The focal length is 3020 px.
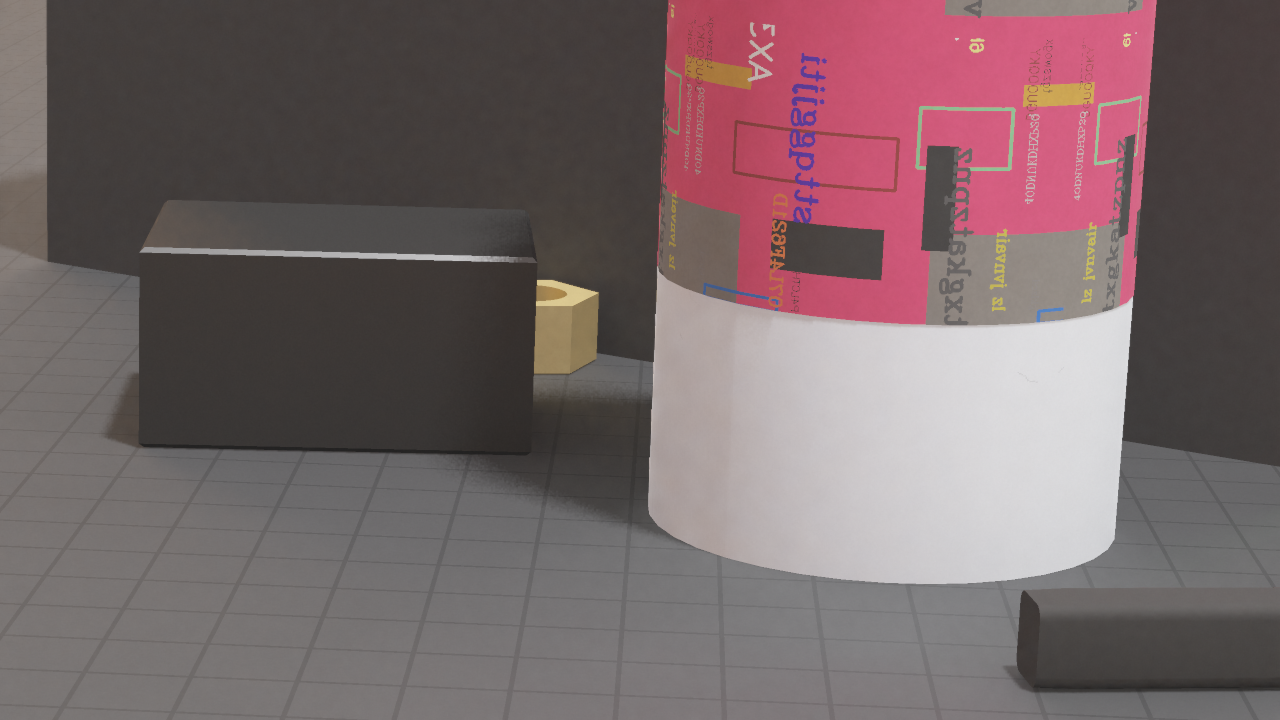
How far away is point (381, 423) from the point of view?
518 mm

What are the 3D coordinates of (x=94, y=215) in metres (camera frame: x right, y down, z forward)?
(-0.120, -0.032, 0.665)

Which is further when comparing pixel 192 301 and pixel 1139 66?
pixel 192 301

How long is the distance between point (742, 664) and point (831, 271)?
65mm

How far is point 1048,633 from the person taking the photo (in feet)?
1.33

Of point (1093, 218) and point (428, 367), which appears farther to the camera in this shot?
point (428, 367)

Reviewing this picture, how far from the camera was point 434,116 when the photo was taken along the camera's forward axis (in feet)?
2.02

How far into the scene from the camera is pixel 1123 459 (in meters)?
0.54

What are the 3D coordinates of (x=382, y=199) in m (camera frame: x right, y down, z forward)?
(-0.053, -0.033, 0.624)

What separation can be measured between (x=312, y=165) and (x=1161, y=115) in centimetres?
18.8

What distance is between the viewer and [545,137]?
0.60m

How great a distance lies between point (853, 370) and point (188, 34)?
24.2cm

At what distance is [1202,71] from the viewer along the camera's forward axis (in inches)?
20.89

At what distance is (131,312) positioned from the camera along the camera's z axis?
24.58 inches

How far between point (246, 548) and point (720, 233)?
3.41 inches

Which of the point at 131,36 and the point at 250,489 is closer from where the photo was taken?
the point at 250,489

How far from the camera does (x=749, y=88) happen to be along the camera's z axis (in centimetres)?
44.9
